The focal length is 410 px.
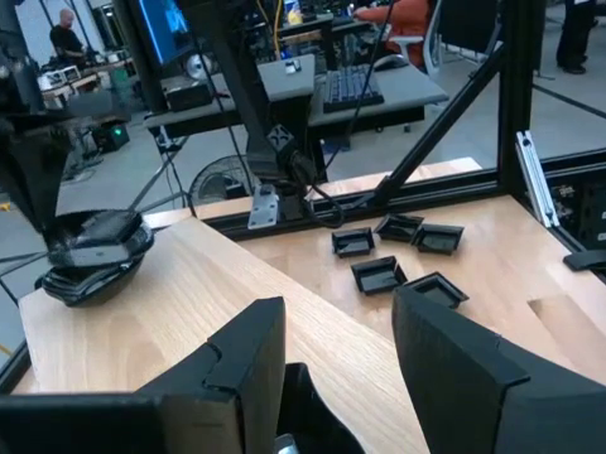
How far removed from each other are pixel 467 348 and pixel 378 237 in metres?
0.572

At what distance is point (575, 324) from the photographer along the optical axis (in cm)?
42.0

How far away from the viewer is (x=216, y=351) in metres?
0.071

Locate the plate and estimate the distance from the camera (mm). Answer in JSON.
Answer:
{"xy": [97, 233], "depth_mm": 357}

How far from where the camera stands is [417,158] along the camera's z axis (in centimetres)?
64.9

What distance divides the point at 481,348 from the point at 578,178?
71.2cm

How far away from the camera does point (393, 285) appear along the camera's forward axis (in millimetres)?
521

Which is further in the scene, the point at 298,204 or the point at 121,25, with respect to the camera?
the point at 121,25

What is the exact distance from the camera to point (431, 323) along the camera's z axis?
0.268ft

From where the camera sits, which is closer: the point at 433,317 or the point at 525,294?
the point at 433,317

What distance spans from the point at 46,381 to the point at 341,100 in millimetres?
935

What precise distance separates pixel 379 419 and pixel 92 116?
0.290 meters

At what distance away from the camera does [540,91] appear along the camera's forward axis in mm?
3237

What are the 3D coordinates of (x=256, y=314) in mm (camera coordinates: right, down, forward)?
(-10, 19, 88)

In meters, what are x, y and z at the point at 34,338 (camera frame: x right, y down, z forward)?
(-0.223, 0.093, 0.332)

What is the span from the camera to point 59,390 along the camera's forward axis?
278 mm

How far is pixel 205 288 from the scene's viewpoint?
1.158ft

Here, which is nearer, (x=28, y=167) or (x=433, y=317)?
(x=433, y=317)
